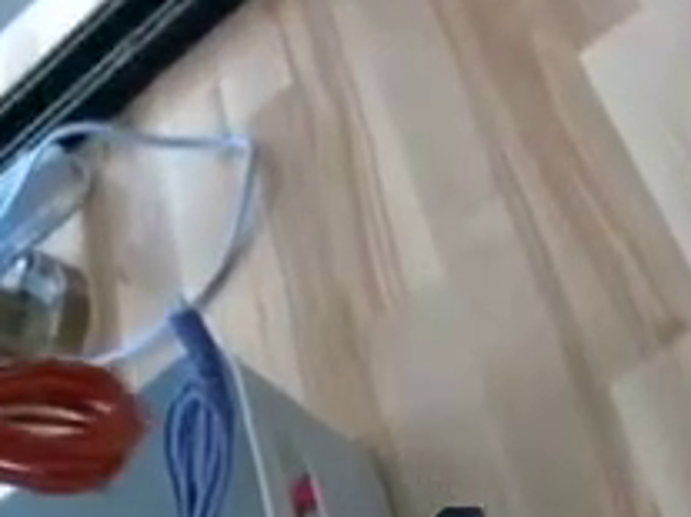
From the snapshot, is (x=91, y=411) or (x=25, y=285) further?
(x=25, y=285)

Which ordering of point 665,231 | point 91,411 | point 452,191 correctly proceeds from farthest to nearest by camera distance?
point 452,191 → point 665,231 → point 91,411

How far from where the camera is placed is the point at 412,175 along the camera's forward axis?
0.480 metres

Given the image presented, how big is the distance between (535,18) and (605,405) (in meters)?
0.190

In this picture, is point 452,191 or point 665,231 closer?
point 665,231

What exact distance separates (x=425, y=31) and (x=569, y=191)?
0.139 metres

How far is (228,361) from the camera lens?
0.369 m

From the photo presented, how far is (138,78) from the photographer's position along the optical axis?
2.188 ft

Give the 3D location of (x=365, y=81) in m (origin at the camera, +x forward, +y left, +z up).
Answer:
(0.532, -0.012, 0.083)

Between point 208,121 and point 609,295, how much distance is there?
0.969 ft

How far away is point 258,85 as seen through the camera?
1.945ft

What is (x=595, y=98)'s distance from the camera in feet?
1.402

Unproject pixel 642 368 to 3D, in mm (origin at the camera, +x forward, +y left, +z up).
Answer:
(356, -101, -37)

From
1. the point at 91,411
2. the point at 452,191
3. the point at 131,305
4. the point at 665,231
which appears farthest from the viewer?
the point at 131,305

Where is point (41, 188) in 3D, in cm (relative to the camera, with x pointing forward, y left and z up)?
(64.5, 16.6, 3.7)

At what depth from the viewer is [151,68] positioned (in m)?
0.664

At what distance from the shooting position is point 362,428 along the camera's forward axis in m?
0.431

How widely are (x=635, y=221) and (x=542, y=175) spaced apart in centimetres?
5.3

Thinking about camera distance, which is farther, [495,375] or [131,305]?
[131,305]

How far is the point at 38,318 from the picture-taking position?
23.73 inches

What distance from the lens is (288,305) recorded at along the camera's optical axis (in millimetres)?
496

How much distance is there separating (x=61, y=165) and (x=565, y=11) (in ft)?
1.054

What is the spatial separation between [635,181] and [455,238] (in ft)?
0.269
